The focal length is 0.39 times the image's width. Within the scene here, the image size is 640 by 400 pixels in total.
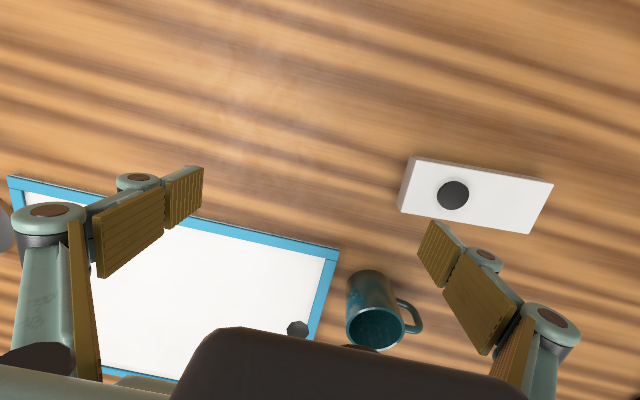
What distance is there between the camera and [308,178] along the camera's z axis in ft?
1.169

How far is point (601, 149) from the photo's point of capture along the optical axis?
1.065 ft

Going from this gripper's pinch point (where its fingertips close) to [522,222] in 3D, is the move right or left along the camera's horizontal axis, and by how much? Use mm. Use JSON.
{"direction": "right", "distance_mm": 261}

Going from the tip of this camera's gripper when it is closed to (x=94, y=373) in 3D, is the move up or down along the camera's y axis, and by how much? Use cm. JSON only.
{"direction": "down", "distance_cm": 3.1}

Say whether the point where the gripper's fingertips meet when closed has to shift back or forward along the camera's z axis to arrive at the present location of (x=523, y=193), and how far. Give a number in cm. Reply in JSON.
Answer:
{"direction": "forward", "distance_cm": 11.4}

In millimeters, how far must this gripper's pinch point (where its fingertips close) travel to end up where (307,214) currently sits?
172

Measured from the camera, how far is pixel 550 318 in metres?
0.113

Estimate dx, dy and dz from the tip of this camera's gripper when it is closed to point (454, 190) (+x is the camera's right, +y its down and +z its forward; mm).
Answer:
(165, -21, 109)

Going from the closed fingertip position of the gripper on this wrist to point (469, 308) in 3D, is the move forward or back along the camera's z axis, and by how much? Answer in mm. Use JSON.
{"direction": "back", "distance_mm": 64}

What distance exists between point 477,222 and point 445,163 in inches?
3.53

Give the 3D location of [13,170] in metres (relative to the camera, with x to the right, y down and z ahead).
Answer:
(-0.438, -0.042, 0.373)

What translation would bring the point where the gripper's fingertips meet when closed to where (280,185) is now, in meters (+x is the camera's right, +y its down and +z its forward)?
(-0.051, -0.030, 0.157)

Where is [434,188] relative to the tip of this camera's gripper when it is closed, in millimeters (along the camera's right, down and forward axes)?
(145, -24, 117)

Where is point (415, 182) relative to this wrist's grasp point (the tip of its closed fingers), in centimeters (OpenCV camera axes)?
(12.1, -3.1, 11.5)

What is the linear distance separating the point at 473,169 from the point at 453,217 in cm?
6.4

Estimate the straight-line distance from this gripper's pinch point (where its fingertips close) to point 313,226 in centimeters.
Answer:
18.0

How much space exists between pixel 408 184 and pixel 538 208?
0.165 metres

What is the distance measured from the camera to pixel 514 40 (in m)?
0.288

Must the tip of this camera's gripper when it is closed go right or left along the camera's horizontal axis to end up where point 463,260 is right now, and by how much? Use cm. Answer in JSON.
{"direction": "right", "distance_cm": 8.8}

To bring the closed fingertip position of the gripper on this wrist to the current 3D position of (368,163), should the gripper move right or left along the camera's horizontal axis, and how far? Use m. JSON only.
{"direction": "right", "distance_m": 0.067}
